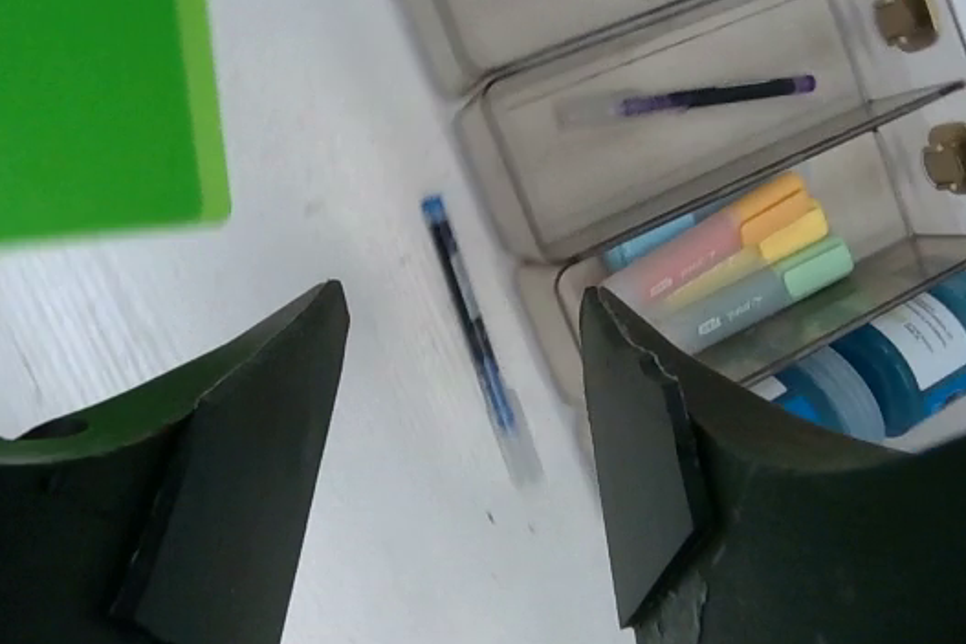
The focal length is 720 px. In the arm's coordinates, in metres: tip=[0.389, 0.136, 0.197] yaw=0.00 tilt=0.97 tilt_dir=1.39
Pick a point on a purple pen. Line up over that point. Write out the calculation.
Purple pen: at (712, 98)
Where the gripper would land: (377, 284)
Gap right in the picture ≈ 0.164 m
Gap up in the picture ≈ 0.094 m
Picture right, in the arm's axes = (cos(yaw), sin(yaw)) = (cos(0.00), sin(0.00)) = (1.000, 0.000)
Picture up, in the arm's axes = (-sin(yaw), cos(yaw)) = (0.000, 1.000)
Move = gap right · picture right + gap up · picture up = 0.164 · (1.000, 0.000) + 0.094 · (0.000, 1.000) = (0.164, 0.094) m
Goal = tip + move = (0.389, 0.136) + (0.164, 0.094) = (0.553, 0.230) m
Length of the move = √(0.164² + 0.094²) = 0.189 m
Lined up before the move (within 0.02 m)? 0.189 ≥ 0.02, so no
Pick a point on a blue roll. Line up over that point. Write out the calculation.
Blue roll: at (906, 353)
Where the gripper would land: (377, 284)
Gap right in the picture ≈ 0.229 m
Gap up in the picture ≈ -0.029 m
Picture right, in the arm's axes = (cos(yaw), sin(yaw)) = (cos(0.00), sin(0.00)) = (1.000, 0.000)
Picture up, in the arm's axes = (-sin(yaw), cos(yaw)) = (0.000, 1.000)
Move = gap right · picture right + gap up · picture up = 0.229 · (1.000, 0.000) + (-0.029) · (0.000, 1.000) = (0.229, -0.029) m
Goal = tip + move = (0.389, 0.136) + (0.229, -0.029) = (0.618, 0.107) m
Length of the move = √(0.229² + (-0.029)²) = 0.231 m
Lined up before the move (within 0.02 m)? 0.231 ≥ 0.02, so no
